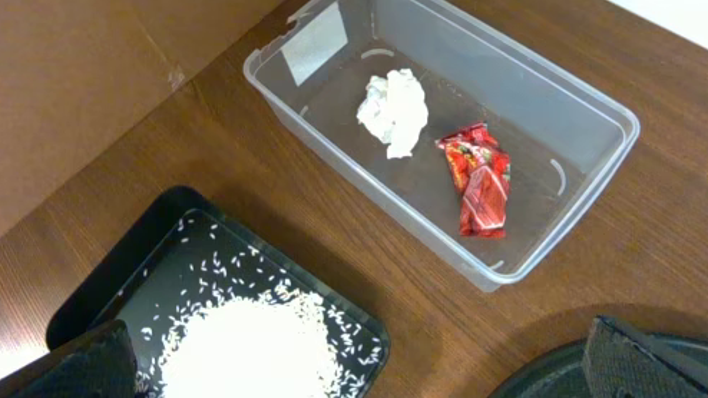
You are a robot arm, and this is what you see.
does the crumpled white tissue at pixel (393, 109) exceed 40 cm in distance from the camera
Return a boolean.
True
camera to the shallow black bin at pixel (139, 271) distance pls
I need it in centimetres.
Approx. 46.8 cm
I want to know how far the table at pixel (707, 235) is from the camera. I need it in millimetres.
Approx. 415 mm
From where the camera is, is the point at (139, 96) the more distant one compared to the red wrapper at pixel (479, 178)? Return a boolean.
True
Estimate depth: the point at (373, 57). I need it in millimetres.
Approx. 544 mm
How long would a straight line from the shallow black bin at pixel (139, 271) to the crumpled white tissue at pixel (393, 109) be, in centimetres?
Approx. 30.2 cm
